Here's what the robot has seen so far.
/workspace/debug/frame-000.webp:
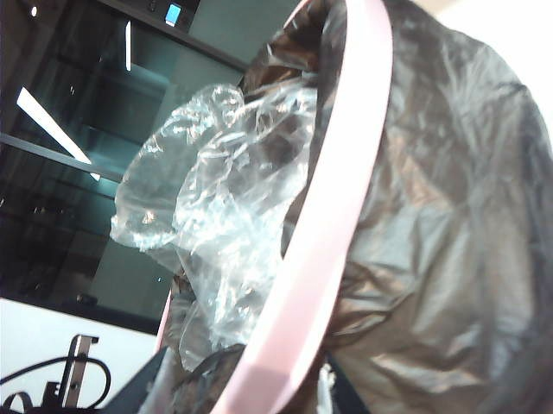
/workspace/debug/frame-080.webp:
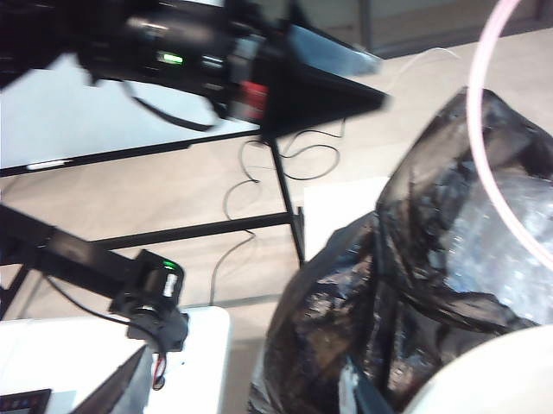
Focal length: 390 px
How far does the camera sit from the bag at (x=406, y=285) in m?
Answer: ~0.30 m
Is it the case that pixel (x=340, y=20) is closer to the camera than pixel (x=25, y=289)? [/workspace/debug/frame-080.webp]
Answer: no
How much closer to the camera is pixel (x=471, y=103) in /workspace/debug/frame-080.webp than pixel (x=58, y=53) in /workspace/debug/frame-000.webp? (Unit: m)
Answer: 2.65 m
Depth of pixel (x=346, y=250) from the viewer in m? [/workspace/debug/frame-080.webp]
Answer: ~0.36 m
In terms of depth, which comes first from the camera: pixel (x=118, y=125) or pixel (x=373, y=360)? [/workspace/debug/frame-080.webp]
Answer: pixel (x=373, y=360)
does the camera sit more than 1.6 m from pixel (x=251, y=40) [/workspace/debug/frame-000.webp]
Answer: yes
